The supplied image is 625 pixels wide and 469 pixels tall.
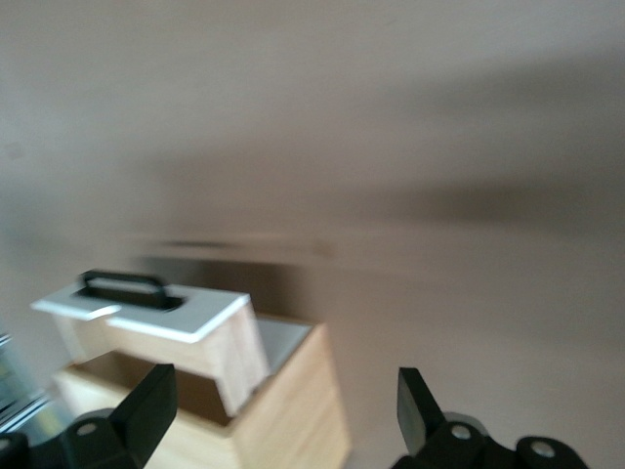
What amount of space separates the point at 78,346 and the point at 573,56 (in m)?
0.67

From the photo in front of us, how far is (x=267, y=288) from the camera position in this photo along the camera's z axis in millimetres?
563

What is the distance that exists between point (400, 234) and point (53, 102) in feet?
2.00

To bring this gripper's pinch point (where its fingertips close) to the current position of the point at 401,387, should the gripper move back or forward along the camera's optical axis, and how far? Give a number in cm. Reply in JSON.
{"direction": "back", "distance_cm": 2.3}

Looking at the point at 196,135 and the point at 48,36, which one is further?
the point at 48,36

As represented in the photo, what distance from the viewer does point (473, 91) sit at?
33.0 centimetres

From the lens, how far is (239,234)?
54.3cm

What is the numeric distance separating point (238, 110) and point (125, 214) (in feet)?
1.08

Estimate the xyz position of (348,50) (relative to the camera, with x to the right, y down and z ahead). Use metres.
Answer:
(0.032, -0.181, 0.366)

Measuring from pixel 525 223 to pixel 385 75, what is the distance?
7.61 inches

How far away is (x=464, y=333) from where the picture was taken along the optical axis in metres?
0.44

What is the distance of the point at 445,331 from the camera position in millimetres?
447

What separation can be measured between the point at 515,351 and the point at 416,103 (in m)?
0.29

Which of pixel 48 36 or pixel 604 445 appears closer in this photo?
pixel 604 445

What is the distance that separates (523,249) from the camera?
36.6cm

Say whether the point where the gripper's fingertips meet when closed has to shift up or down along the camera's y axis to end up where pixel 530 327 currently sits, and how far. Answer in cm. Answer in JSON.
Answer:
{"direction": "down", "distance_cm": 3.7}

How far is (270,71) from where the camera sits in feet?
1.36

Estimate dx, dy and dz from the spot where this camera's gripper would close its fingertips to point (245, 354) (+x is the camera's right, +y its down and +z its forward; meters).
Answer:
(-0.066, 0.071, 0.254)

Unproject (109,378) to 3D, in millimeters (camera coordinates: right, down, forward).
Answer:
(-281, 195, 513)

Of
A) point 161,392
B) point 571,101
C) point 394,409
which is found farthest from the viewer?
point 394,409

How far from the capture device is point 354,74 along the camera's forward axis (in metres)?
0.37

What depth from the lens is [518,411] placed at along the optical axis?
445 millimetres

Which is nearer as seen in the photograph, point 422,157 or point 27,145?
point 422,157

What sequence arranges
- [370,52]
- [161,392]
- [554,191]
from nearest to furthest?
[161,392]
[554,191]
[370,52]

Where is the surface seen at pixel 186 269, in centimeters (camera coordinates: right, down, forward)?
(-21.8, 5.6, 63.8)

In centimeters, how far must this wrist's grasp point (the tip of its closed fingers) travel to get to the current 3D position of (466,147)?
28.2

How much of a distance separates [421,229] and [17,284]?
1.15 m
